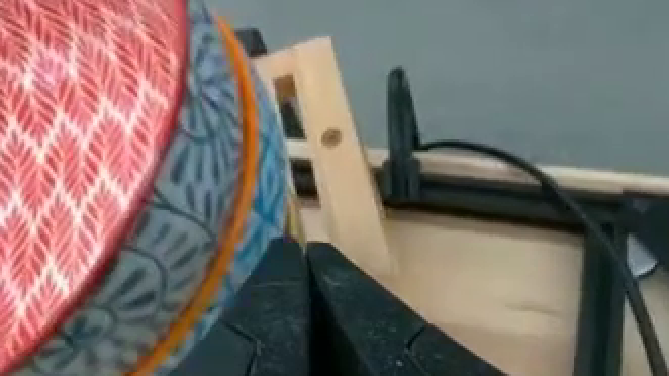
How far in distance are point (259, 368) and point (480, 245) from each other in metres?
0.367

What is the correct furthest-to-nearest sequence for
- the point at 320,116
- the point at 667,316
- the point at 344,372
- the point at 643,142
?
the point at 643,142
the point at 667,316
the point at 320,116
the point at 344,372

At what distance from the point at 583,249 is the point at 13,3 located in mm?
343

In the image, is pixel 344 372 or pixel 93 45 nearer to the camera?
pixel 344 372

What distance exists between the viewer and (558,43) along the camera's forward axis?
1.564m

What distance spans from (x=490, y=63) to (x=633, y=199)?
1226 millimetres

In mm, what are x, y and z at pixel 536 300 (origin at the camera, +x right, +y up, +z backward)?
(113, -64, -399)

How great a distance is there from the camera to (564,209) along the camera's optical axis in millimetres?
411

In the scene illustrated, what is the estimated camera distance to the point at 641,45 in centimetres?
151.5

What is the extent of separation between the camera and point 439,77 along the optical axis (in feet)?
5.186

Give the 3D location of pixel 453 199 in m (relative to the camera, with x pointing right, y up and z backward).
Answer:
(0.072, -0.006, -0.425)

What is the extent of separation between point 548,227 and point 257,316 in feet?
1.198

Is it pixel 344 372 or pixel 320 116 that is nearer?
pixel 344 372

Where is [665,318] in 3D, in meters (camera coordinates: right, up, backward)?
(0.172, -0.068, -0.377)

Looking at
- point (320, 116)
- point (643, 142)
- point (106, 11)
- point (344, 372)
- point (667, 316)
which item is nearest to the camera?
point (344, 372)

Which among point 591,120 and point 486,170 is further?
point 591,120

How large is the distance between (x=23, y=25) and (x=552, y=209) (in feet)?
1.081

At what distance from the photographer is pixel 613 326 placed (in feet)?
1.227

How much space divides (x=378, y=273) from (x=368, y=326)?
167 millimetres

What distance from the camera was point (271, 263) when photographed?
0.094 meters

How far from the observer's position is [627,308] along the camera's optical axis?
38.4 centimetres

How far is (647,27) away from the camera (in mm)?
1537

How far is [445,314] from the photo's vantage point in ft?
1.324
